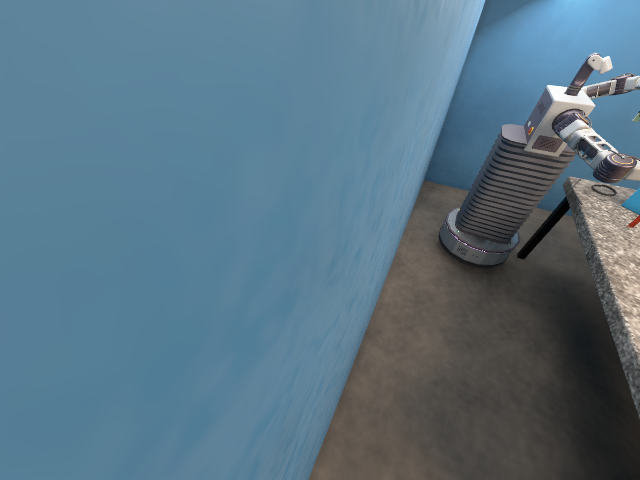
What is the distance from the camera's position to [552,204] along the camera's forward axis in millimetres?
2736

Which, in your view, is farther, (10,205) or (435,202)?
(435,202)

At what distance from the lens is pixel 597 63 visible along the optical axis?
1319mm

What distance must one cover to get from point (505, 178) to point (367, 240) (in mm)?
1882

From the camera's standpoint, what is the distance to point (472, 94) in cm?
244.8

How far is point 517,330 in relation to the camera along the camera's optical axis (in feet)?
5.94

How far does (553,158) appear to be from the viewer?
1555 millimetres

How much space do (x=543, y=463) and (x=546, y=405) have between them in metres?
0.31

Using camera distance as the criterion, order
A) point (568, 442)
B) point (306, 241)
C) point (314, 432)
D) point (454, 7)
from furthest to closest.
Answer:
1. point (568, 442)
2. point (314, 432)
3. point (454, 7)
4. point (306, 241)

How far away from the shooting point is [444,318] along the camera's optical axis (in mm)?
1870

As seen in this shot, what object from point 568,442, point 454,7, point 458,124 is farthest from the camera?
point 458,124

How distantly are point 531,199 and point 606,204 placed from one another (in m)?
0.37

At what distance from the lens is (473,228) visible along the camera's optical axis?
208.3 centimetres

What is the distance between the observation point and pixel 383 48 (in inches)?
6.31

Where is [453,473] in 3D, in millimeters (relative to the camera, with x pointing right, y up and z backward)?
(674, -1178, -1274)

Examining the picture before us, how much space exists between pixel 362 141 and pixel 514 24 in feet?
9.65

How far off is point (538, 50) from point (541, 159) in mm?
1225

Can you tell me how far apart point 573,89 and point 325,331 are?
2041mm

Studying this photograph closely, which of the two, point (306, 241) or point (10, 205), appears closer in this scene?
point (10, 205)

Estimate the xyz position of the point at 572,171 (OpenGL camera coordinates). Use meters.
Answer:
(2.480, 0.673, -2.478)

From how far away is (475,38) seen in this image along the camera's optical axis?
7.203 feet

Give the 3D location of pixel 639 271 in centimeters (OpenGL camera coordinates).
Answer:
(152.8, -15.1, -120.7)

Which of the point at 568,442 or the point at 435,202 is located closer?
the point at 568,442
